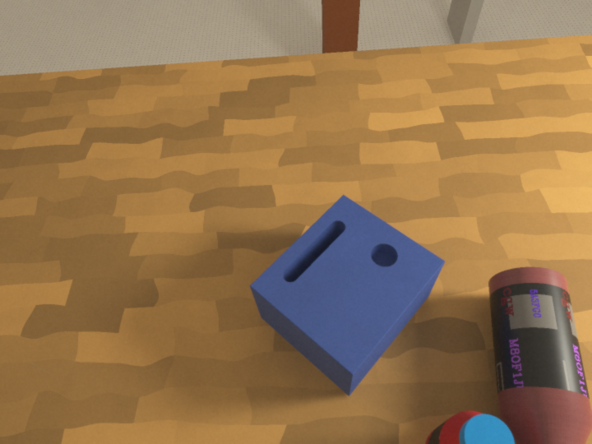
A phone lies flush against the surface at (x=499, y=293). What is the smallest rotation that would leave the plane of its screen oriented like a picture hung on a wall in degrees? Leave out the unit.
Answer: 23
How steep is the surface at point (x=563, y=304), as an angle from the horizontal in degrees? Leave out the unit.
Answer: 31
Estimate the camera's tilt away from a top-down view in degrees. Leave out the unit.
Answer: 34
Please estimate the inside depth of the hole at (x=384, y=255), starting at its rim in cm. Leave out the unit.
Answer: 1.5
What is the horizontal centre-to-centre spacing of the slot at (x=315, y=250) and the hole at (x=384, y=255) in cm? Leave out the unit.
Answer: 6.0
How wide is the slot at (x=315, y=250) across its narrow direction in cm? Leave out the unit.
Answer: 1.4
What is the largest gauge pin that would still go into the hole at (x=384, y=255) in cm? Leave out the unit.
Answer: 2.3
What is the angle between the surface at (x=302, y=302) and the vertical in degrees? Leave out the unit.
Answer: 90
